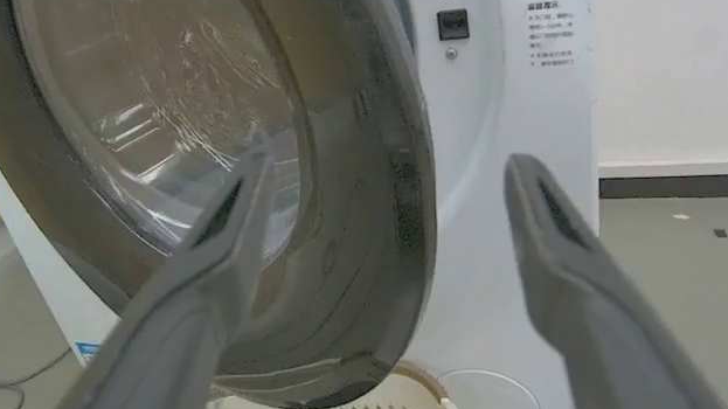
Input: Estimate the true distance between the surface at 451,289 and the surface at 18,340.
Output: Around 83.6 centimetres, point to point.
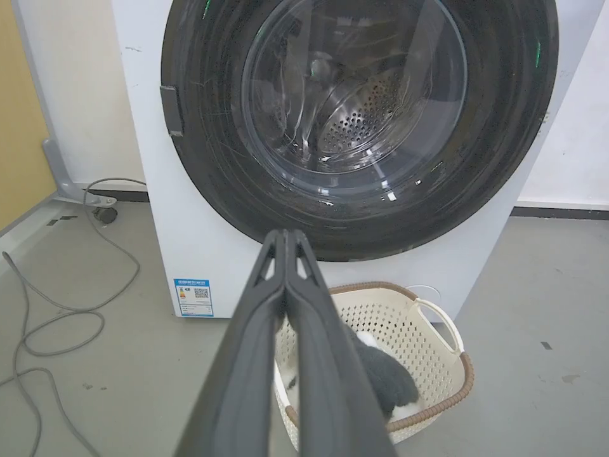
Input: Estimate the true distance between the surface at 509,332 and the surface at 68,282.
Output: Around 109.1 centimetres, point to point.
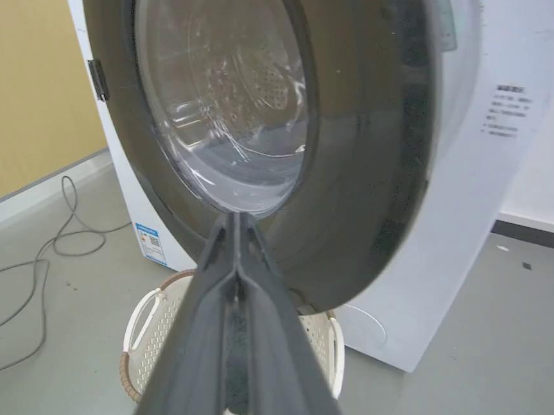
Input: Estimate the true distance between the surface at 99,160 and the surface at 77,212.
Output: Around 29.9 centimetres, point to point.
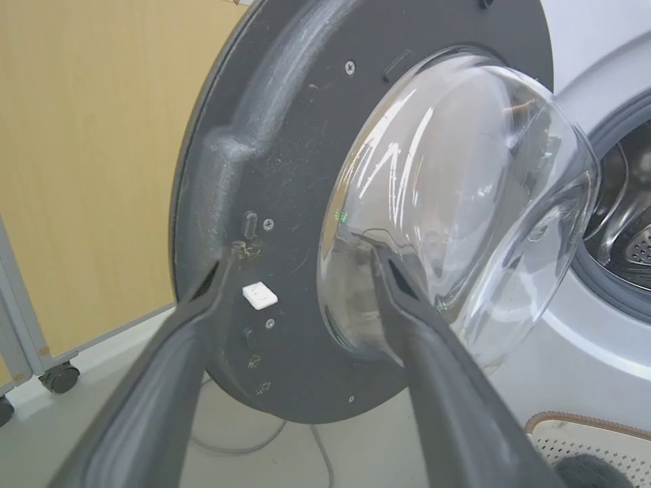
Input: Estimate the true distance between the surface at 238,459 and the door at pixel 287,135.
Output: Around 61.6 centimetres, point to point.
